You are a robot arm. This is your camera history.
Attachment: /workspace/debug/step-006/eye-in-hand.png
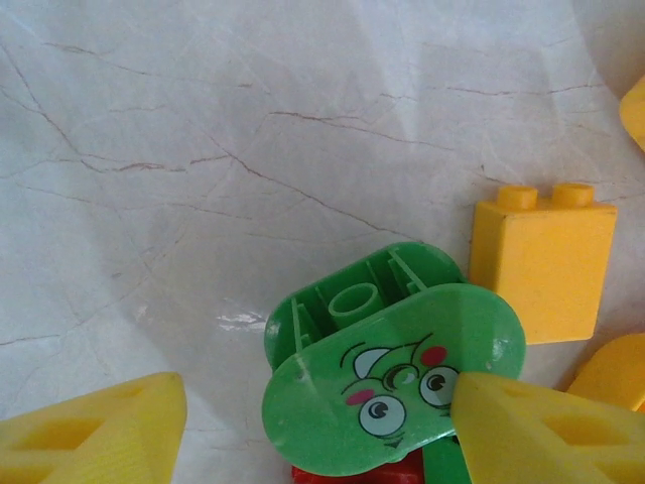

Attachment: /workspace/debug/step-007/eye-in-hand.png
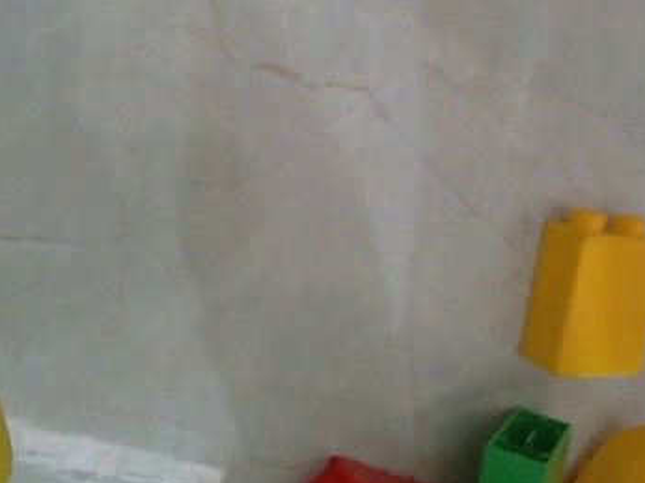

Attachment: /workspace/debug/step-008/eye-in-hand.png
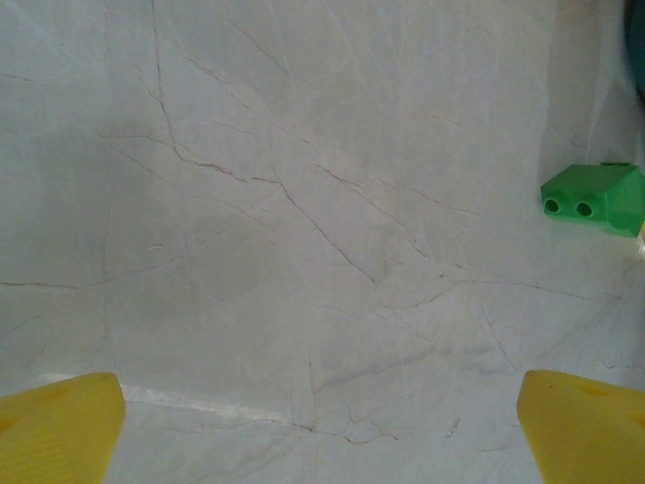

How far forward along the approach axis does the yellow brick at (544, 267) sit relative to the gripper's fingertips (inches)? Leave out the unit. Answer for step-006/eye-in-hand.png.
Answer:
0.8
